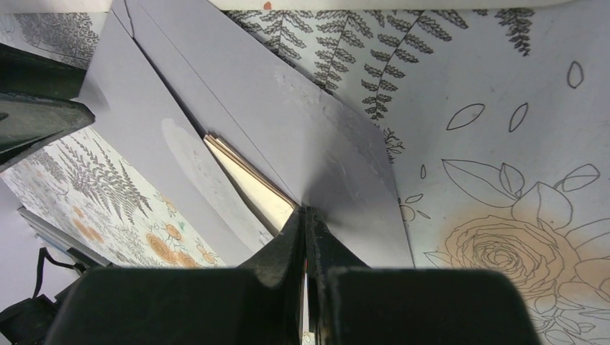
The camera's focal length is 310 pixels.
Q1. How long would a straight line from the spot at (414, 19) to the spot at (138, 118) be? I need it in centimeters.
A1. 16.4

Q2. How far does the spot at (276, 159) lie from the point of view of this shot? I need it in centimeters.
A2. 14.2

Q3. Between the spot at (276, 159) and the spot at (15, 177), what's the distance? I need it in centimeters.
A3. 55.6

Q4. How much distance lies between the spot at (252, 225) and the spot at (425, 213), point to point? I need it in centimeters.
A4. 10.2

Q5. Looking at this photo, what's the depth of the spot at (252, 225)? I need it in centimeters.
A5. 18.3

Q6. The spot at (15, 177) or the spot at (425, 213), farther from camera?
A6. spot at (15, 177)

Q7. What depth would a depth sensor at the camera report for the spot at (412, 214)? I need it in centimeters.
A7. 12.2

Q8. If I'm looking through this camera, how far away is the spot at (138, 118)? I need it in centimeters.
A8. 18.4

